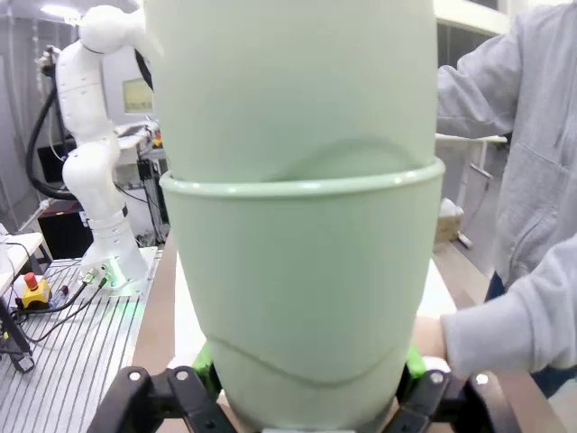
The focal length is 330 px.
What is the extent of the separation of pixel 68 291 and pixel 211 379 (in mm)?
935

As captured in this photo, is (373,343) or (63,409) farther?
(63,409)

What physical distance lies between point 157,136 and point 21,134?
2.567 m

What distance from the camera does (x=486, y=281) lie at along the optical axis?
6.281 ft

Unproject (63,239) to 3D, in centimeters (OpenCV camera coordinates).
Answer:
(-171.6, 9.5, 204.7)

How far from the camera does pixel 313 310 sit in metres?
0.065

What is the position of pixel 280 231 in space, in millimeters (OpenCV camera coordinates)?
(-1, 1, 59)

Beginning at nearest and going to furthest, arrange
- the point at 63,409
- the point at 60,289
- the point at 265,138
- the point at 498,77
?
the point at 265,138 → the point at 498,77 → the point at 63,409 → the point at 60,289

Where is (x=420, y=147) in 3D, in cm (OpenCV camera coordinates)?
(2.7, -1.6, 6.1)

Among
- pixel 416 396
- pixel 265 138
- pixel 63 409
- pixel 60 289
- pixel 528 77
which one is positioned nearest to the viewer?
pixel 265 138

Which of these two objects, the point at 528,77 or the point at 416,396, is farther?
the point at 528,77

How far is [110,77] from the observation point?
9.685ft

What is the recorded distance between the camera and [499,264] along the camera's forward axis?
551 mm

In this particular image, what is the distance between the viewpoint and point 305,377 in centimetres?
7.5

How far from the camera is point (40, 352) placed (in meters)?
0.591

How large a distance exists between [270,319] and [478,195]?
3.812 meters

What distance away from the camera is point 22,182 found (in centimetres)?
318.0

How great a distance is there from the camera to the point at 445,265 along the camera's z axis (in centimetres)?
211.6

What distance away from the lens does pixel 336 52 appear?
49mm

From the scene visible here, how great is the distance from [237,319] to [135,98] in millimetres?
3364

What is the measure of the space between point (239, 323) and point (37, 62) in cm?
526.5

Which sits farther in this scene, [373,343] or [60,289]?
[60,289]

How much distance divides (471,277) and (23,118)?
17.130 ft
